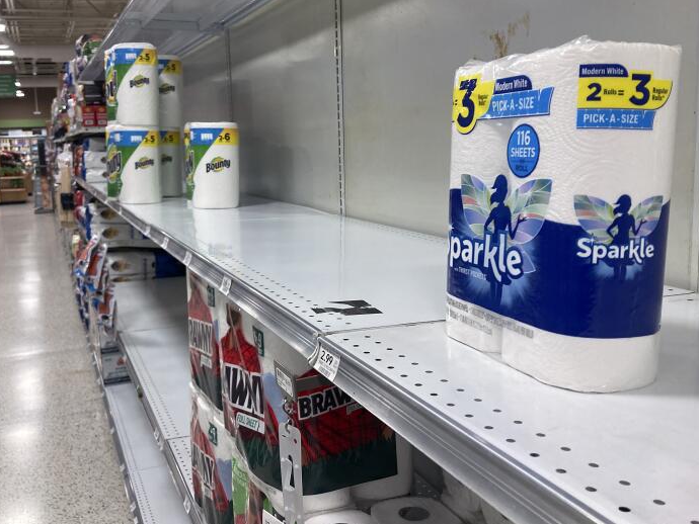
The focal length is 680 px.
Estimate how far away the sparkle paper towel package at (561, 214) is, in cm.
59.8
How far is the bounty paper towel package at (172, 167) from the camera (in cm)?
285.2
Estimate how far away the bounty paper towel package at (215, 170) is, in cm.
221.9
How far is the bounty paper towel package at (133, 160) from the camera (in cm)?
253.3
